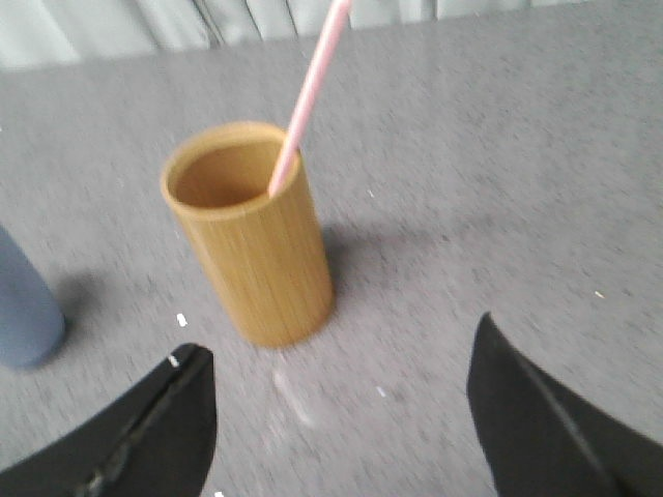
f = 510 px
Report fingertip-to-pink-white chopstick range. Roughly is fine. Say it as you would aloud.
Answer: one hundred eighty-six millimetres
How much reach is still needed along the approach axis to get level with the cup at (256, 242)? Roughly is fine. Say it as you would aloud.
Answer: one hundred sixty millimetres
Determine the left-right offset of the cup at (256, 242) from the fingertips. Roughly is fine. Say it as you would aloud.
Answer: forty-three millimetres to the left
